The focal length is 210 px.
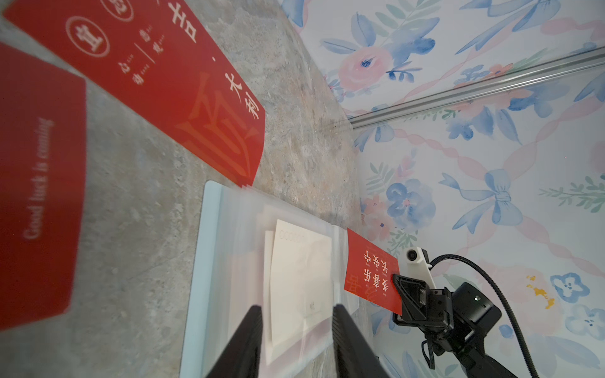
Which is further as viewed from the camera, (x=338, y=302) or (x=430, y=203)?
(x=430, y=203)

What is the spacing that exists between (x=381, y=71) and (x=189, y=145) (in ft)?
1.725

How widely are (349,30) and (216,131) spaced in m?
0.370

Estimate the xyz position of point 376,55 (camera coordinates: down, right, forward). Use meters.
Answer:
(-0.281, 0.171, 0.461)

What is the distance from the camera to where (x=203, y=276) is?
136 mm

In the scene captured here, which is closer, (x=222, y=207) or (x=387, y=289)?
(x=222, y=207)

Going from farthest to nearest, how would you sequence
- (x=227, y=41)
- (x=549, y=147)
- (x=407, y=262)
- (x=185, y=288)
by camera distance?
(x=549, y=147) > (x=407, y=262) > (x=227, y=41) > (x=185, y=288)

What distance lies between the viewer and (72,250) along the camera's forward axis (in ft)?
0.270

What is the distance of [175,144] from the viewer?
0.129m

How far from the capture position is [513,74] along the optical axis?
554 millimetres

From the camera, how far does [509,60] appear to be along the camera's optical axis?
20.31 inches

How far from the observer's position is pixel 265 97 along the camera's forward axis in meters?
0.230

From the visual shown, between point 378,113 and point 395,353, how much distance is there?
713 millimetres

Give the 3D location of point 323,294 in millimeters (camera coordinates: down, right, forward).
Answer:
(116, 31, 258)

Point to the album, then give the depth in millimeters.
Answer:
[210, 261], 142 millimeters

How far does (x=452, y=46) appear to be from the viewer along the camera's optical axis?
453 millimetres

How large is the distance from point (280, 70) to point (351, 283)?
0.289 m

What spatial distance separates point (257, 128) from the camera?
0.655 feet
